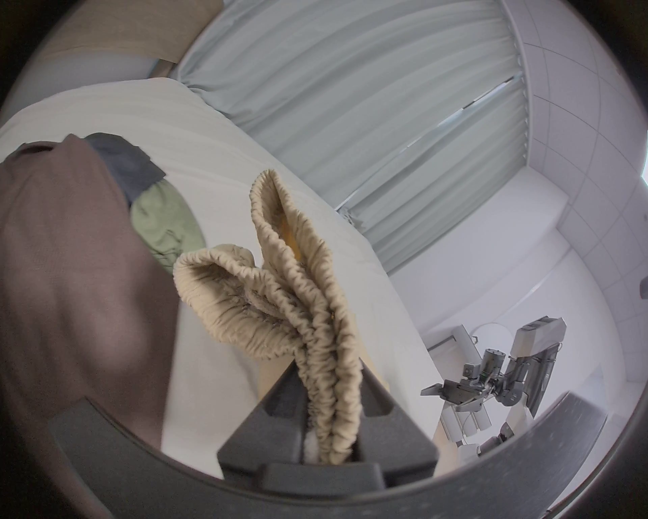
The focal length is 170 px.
**Question:** By what amount is the surface at [421, 312] deeper than the surface at [228, 400]?
**Answer:** About 184 cm.

**Question:** By what amount is the surface at [424, 280] deeper than the surface at [386, 229]?
**Answer:** About 27 cm.

**Question:** By what amount is the surface at [325, 195] deeper than the surface at [212, 237]?
**Answer:** About 105 cm.

**Question:** Kindly provide the distance between the surface at [212, 237] and the surface at [228, 400].
**Answer:** That's roughly 23 cm.

